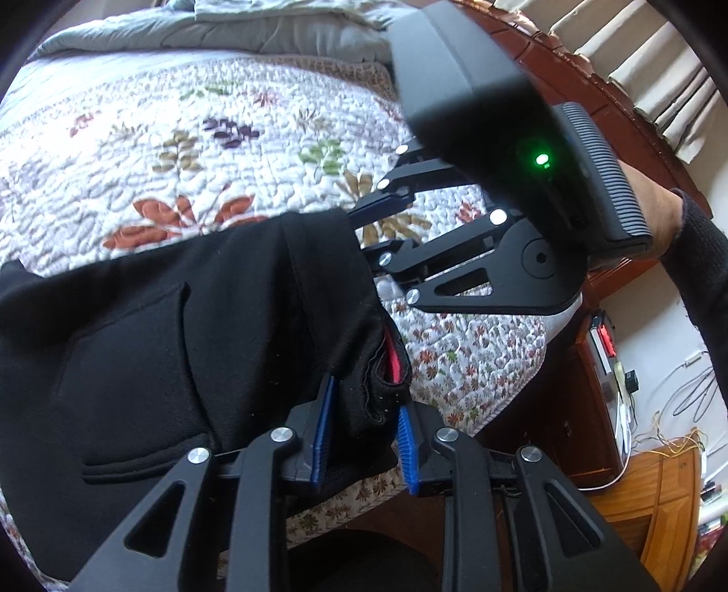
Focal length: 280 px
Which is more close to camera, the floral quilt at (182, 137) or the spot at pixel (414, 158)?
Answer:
the spot at pixel (414, 158)
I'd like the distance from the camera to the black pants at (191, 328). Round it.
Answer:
12cm
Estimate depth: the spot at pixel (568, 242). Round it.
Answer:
8cm
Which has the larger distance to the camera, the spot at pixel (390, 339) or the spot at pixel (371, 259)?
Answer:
the spot at pixel (371, 259)
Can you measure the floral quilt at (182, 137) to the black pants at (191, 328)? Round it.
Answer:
28cm
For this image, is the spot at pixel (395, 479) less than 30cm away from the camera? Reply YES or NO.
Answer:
YES
